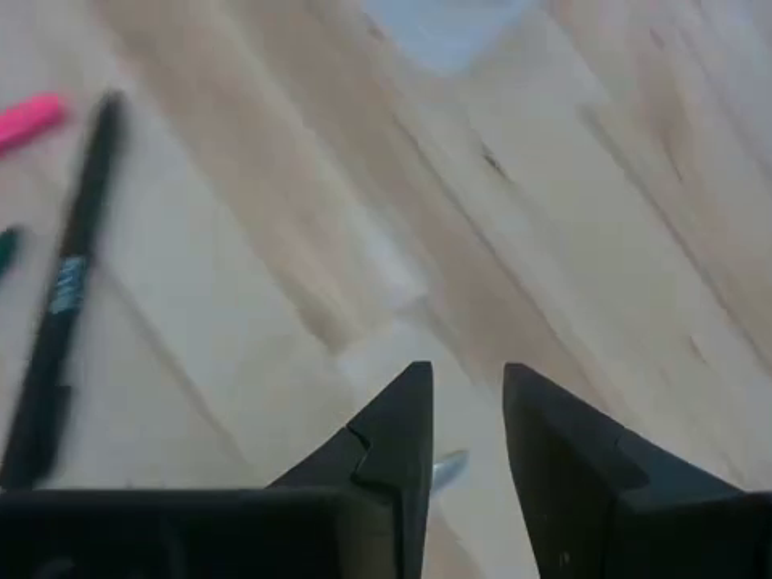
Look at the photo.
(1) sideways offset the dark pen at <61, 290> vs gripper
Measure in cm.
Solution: 12.6 cm left
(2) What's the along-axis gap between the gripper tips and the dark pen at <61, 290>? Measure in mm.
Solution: approx. 60 mm
